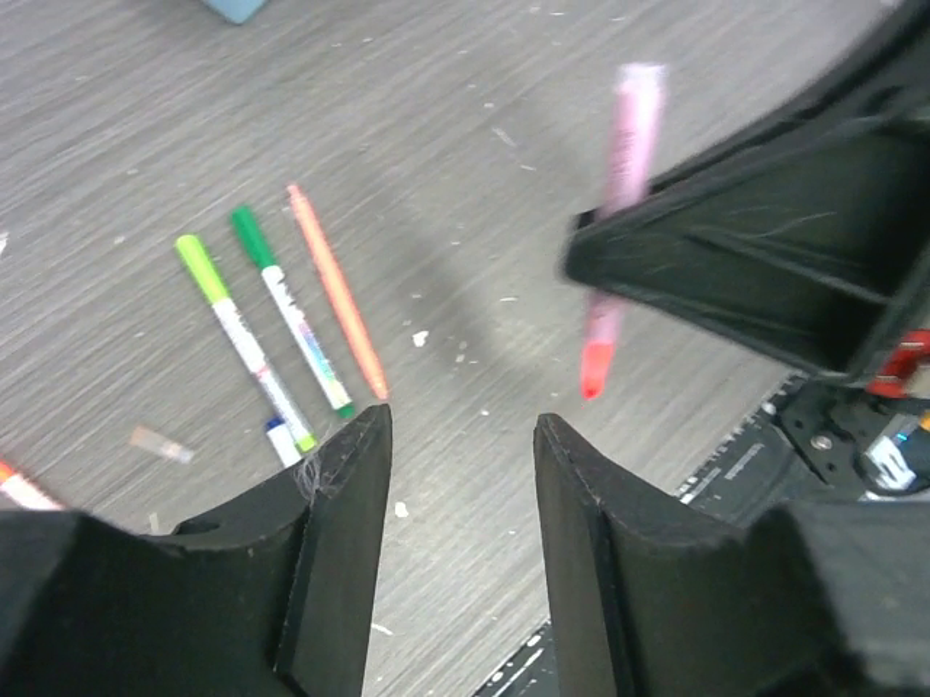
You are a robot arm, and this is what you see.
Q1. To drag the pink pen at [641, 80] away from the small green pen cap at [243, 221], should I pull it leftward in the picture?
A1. no

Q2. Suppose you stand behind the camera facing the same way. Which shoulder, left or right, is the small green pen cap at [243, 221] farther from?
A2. right

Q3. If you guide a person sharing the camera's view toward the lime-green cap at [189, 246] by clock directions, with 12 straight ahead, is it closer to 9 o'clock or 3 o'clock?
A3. 9 o'clock

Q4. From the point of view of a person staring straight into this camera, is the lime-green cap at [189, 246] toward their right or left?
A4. right

